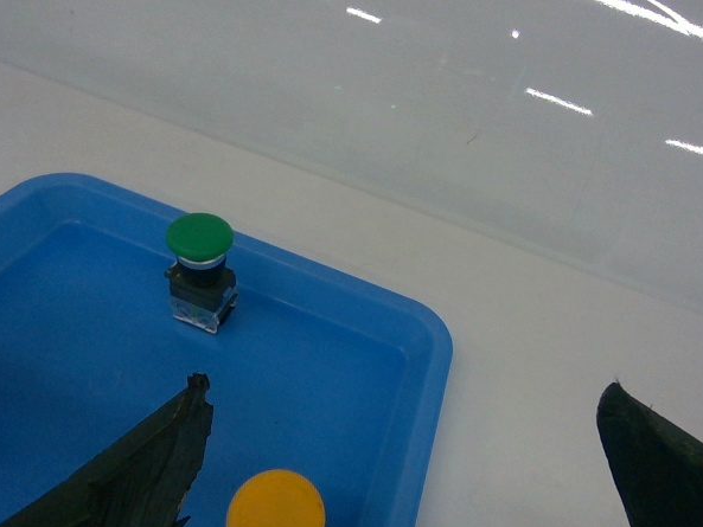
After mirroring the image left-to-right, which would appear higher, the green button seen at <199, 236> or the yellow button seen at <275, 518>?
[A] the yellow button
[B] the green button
[B]

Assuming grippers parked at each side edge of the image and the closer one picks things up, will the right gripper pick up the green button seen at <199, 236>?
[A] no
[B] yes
[A]

